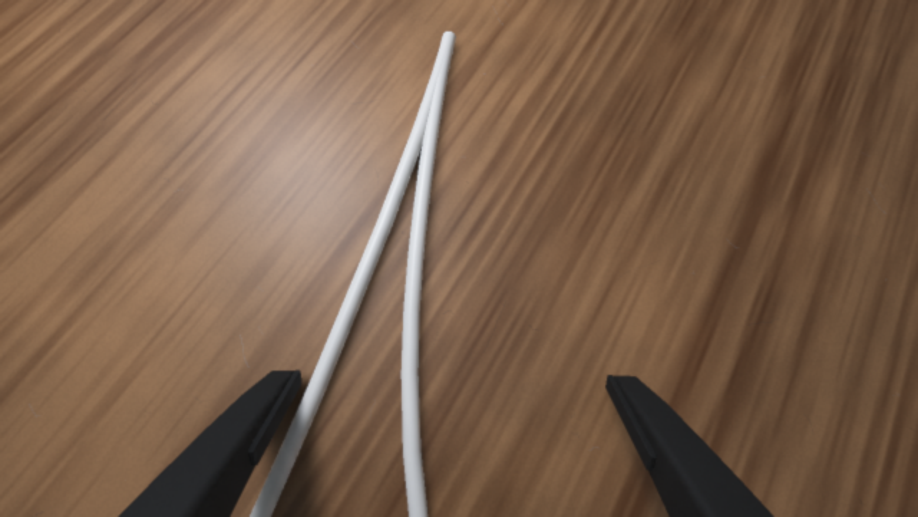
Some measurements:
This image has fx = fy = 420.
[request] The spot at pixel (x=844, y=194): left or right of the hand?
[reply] right
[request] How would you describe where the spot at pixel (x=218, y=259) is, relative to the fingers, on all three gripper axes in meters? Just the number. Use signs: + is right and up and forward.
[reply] (-0.083, 0.031, 0.026)
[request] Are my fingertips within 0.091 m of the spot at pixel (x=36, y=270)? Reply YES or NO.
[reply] NO
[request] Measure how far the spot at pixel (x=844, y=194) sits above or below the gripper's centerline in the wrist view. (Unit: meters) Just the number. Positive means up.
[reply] 0.048
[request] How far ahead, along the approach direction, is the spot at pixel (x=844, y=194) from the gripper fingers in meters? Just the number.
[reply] 0.051
